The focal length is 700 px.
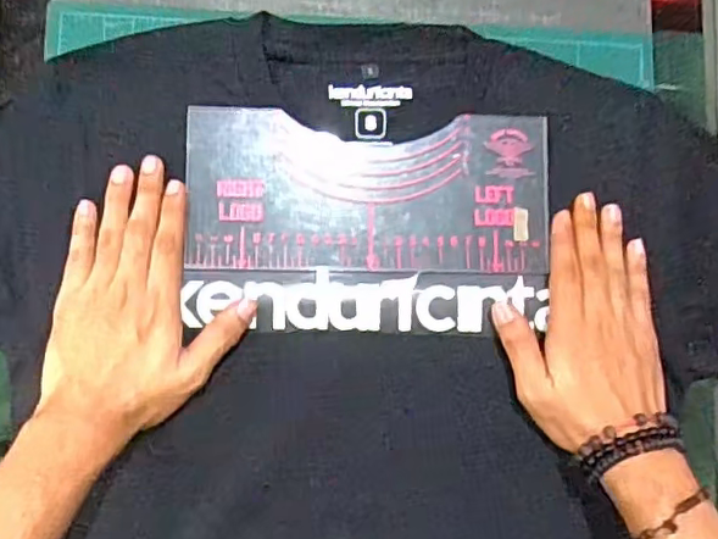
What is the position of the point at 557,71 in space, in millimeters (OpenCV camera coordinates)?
(148, -147, 522)

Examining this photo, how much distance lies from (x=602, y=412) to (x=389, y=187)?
0.208 metres

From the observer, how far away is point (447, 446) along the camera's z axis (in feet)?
1.624

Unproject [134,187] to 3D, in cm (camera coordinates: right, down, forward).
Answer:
(-15.4, -5.6, 47.9)

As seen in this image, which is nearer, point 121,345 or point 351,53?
point 121,345

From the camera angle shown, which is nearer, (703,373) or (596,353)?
(596,353)

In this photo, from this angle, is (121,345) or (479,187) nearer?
(121,345)

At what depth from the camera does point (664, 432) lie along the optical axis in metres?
0.462

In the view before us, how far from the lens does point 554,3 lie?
538 millimetres

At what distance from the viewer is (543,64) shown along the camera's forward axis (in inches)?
20.51

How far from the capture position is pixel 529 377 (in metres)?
0.475

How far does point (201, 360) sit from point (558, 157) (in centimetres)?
29.2

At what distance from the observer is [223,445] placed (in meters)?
0.481

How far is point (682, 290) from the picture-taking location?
520 millimetres

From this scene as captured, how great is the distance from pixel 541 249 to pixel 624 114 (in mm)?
121

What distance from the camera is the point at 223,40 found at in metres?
0.496

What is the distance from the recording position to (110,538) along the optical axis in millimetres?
466

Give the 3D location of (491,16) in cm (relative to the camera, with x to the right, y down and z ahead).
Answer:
(10.1, -19.3, 53.4)

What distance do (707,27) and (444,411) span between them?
0.370 meters

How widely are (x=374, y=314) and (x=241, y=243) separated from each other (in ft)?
0.345

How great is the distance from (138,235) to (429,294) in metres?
0.204
